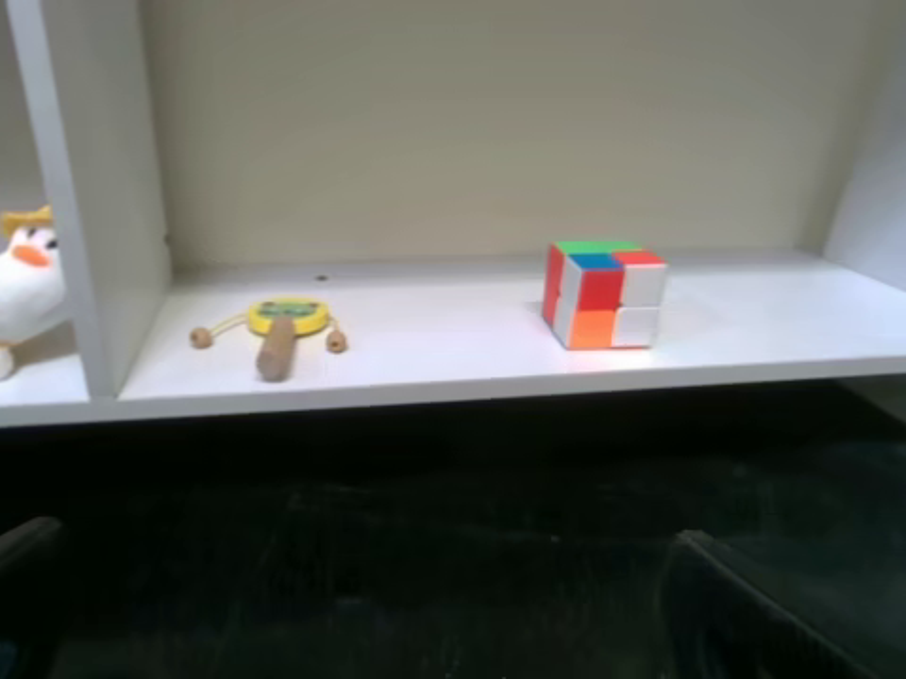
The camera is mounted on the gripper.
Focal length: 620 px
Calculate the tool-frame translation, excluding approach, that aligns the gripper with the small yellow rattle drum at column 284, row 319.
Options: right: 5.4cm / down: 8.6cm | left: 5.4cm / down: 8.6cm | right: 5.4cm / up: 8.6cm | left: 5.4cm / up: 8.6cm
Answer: left: 5.4cm / down: 8.6cm
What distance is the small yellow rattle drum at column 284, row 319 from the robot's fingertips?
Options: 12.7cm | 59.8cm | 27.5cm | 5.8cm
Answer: 27.5cm
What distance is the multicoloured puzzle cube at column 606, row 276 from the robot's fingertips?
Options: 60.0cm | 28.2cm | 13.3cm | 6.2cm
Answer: 28.2cm
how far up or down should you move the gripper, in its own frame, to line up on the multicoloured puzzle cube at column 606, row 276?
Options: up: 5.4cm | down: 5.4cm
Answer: down: 5.4cm
